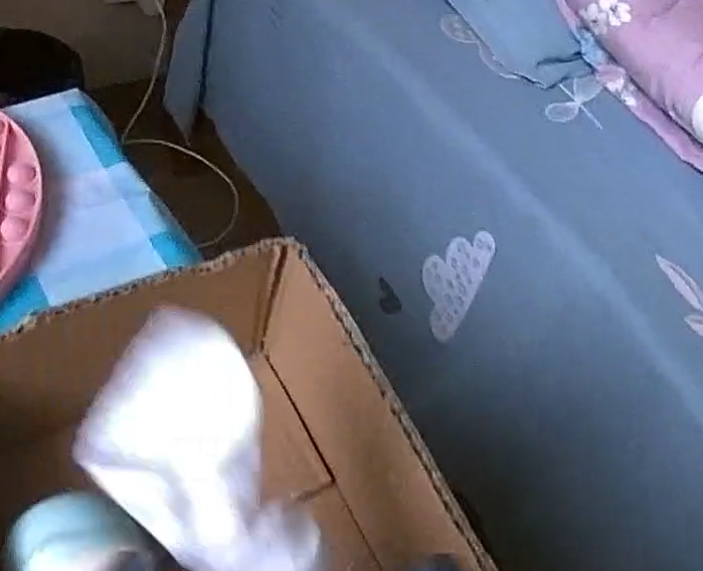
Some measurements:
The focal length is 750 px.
viewer distance to the spot at (699, 541) ... 54.1 cm
farther of the spot at (38, 147) and the spot at (450, 422) ... the spot at (450, 422)
the spot at (71, 532) / the spot at (466, 459) distance ... 61.1 cm
straight-line distance the spot at (334, 261) to the spot at (699, 541) ... 50.4 cm
line length the spot at (340, 220) to the spot at (450, 422) ... 25.4 cm
estimated depth of the spot at (340, 220) ... 84.7 cm
